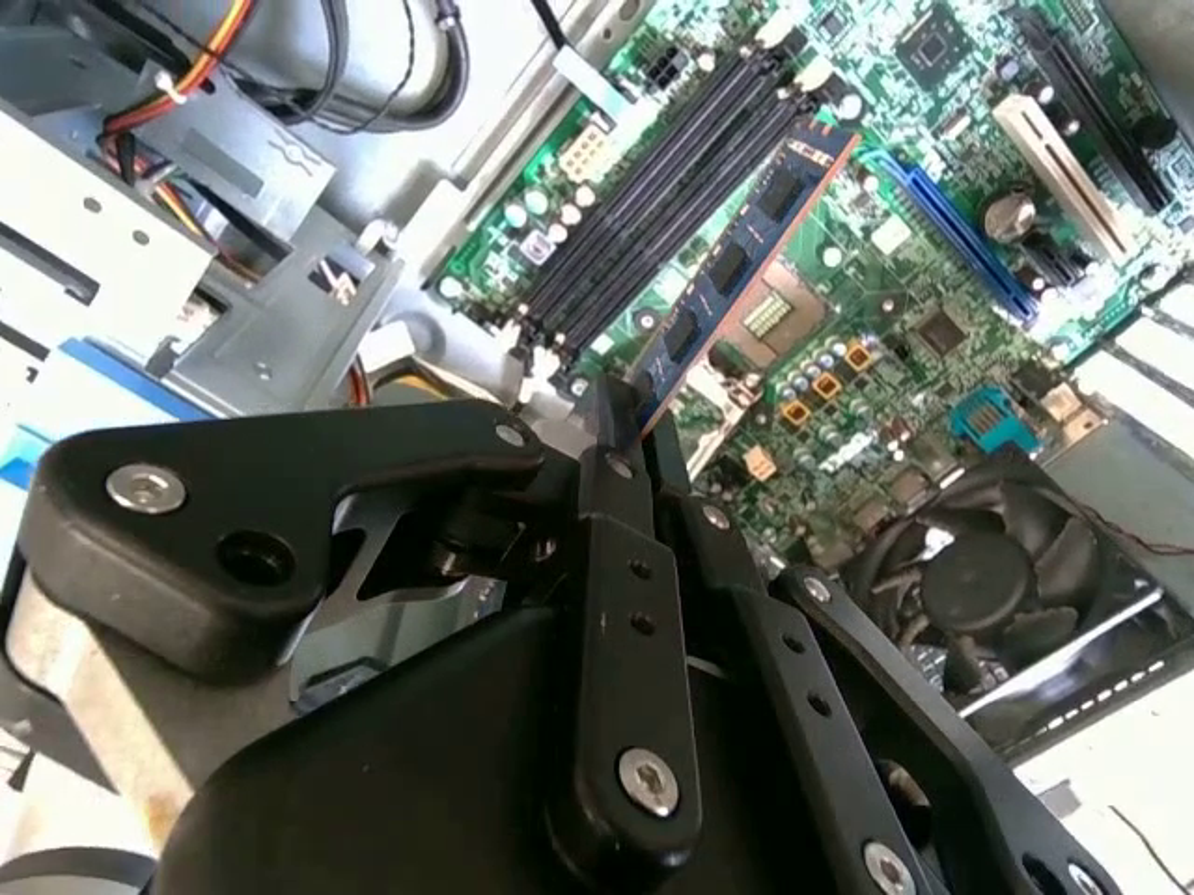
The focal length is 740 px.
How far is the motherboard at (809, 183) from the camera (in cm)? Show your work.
True size ≈ 25.1 cm
Endpoints: (631, 39), (1097, 416)
Apparent size = sqrt((1097 - 631)^2 + (416 - 39)^2) = 599 px
Distance from the camera = focal length * true size / apparent size = 740 * 25.1 / 599 = 31.0 cm
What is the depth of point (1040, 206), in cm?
30.1
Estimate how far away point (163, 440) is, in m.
0.076
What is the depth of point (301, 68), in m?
0.272
